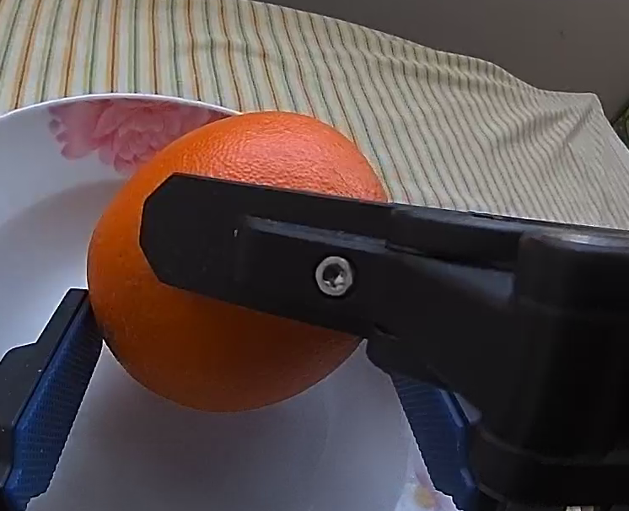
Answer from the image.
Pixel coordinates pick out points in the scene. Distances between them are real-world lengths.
Q1. distance between the spot at column 73, row 13 and the spot at column 114, row 211? Use a full sentence.
A1. The real-world distance between the spot at column 73, row 13 and the spot at column 114, row 211 is approximately 15.6 centimeters.

Q2. The spot at column 217, row 367 — depth? Use a full sentence.
A2. The camera is separated from the spot at column 217, row 367 by 10.0 centimeters.

Q3. Tell me the distance from the viewpoint to the spot at column 615, row 36. Use a full sentence.
A3. The estimated depth of the spot at column 615, row 36 from the camera is 58.5 centimeters.

Q4. Distance of the spot at column 114, row 211 from camera < 4.3 centimeters?
A4. no

Q5. Using depth, how far is the spot at column 193, row 396 from the spot at column 217, row 367? Use a full sentence.
A5. Between the spot at column 193, row 396 and the spot at column 217, row 367, the distance is 1.1 centimeters.

Q6. Check: the spot at column 193, row 396 nearer than 5 centimeters to camera?
A6. no

Q7. What's the distance to the spot at column 556, row 183 from the camera position? Use a full sentence.
A7. The spot at column 556, row 183 is at a depth of 31.9 centimeters.

